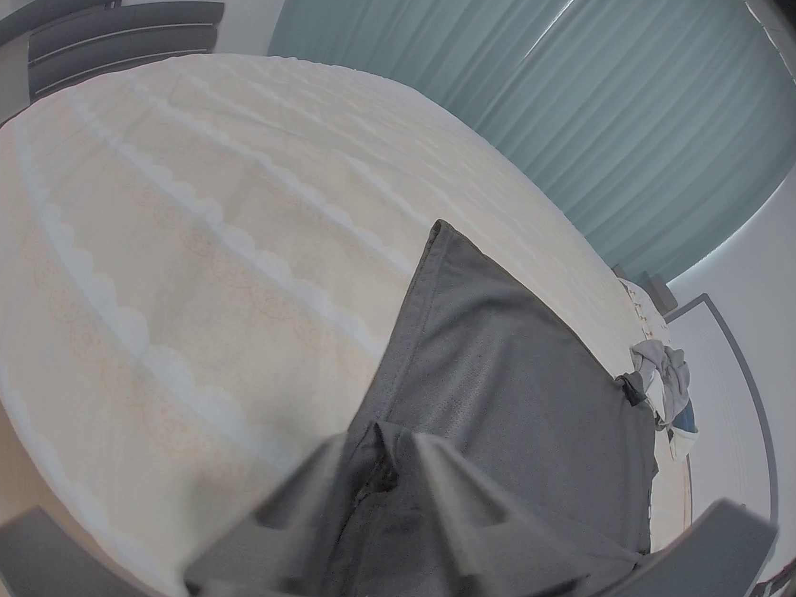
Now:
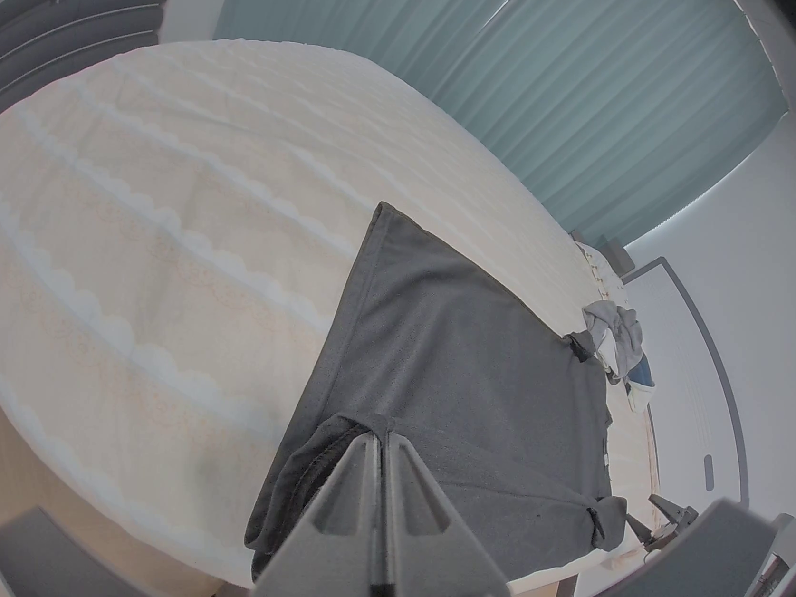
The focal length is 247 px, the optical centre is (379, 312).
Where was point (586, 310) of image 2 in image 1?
[634, 349]
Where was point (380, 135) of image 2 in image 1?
[432, 157]
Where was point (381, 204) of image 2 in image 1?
[439, 222]
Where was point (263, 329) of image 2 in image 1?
[306, 346]
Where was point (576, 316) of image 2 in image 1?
[625, 356]
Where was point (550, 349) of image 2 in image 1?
[604, 391]
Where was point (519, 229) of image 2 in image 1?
[568, 262]
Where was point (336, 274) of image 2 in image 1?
[392, 292]
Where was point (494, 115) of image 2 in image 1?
[537, 147]
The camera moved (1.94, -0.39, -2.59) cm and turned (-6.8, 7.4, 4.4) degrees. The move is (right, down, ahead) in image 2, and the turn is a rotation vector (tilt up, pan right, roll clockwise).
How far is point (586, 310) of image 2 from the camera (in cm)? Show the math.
Match in image 1: (634, 349)
Lens distortion: too large to triangulate
Depth: about 57.9 cm
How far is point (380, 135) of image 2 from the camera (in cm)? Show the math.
Match in image 1: (432, 157)
Lens distortion: too large to triangulate
Depth: about 37.1 cm
